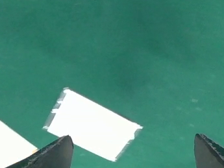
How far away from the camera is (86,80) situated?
0.678ft

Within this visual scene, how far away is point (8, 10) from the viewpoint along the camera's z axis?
190 mm

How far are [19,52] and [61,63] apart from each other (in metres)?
0.032

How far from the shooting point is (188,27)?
176 millimetres

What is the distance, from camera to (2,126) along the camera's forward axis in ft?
0.798

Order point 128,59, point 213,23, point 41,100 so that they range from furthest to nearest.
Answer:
point 41,100, point 128,59, point 213,23

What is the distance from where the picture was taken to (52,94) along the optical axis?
21.7cm

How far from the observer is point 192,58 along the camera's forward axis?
0.185m

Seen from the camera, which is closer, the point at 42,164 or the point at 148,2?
the point at 42,164

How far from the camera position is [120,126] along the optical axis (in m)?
0.222

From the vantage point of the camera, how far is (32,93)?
220 mm

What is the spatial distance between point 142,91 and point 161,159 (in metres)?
0.076

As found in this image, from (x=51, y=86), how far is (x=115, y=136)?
69 mm

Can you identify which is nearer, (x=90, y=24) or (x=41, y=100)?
(x=90, y=24)

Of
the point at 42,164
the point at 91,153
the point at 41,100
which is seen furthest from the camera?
the point at 91,153

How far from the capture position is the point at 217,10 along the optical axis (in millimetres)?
167

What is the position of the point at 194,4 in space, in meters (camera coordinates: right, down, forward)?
(0.056, -0.054, 0.168)

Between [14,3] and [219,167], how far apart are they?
16.8 cm

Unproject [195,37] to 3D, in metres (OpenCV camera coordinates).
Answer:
(0.060, -0.033, 0.178)

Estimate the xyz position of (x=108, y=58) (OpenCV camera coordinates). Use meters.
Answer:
(-0.002, -0.019, 0.196)

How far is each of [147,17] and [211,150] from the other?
104 mm

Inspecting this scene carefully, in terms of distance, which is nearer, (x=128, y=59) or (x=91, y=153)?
(x=128, y=59)

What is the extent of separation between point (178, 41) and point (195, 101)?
0.053 m
